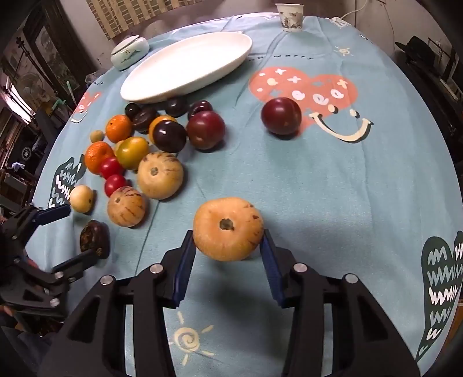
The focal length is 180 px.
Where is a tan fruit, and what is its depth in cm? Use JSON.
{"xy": [227, 225], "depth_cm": 10.6}
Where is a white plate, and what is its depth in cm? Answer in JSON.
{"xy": [192, 63], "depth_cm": 27.7}
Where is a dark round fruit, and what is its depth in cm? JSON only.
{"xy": [169, 135], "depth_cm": 15.3}
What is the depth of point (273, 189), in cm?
15.2
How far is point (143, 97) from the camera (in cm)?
20.3
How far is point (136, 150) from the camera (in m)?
0.177
